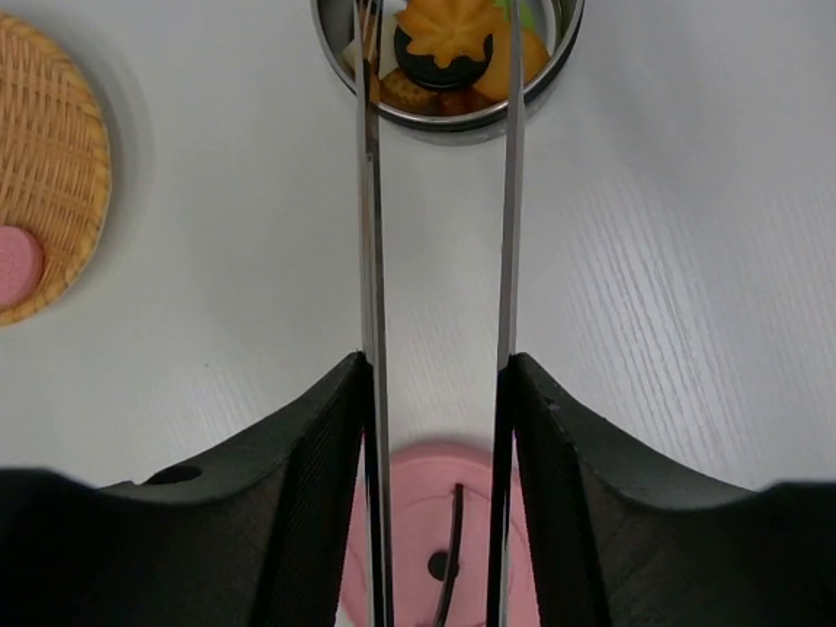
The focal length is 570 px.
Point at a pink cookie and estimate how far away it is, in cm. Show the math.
Position in the image: (12, 252)
Opposite edges: (14, 227), (14, 303)
Apparent span = 303 − 227 = 76 px
Actual span ≈ 4.2 cm
Distance = focal length × actual span / apparent span = 570 × 4.2 / 76 = 31.5 cm
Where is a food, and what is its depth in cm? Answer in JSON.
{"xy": [452, 12], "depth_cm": 25.3}
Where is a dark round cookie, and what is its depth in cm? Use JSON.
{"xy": [419, 67], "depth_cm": 25.7}
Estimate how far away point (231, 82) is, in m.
0.314
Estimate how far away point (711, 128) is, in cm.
28.9
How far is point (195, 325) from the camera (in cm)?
32.4
